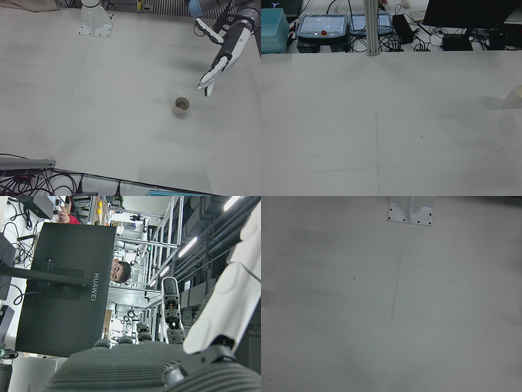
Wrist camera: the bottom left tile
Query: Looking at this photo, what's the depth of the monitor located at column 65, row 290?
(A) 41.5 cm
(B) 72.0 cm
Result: B
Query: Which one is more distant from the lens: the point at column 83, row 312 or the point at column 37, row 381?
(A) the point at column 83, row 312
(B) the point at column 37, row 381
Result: B
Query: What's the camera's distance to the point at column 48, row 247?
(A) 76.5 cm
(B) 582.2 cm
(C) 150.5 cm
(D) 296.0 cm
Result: A
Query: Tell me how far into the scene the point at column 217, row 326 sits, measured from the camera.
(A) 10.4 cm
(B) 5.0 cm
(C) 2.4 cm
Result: A
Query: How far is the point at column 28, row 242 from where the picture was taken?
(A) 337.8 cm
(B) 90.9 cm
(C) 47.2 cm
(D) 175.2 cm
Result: B
